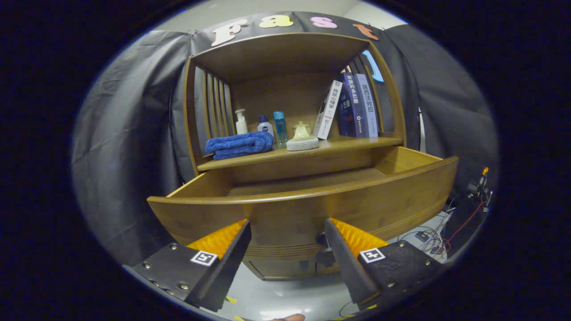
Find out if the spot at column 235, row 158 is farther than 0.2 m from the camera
yes

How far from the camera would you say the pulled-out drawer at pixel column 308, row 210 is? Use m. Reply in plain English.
Somewhere near 0.139 m.

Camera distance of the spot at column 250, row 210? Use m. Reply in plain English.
Somewhere near 0.140 m.

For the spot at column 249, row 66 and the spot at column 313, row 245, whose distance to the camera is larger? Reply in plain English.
That's the spot at column 249, row 66.

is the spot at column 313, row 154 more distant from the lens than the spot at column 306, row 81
no

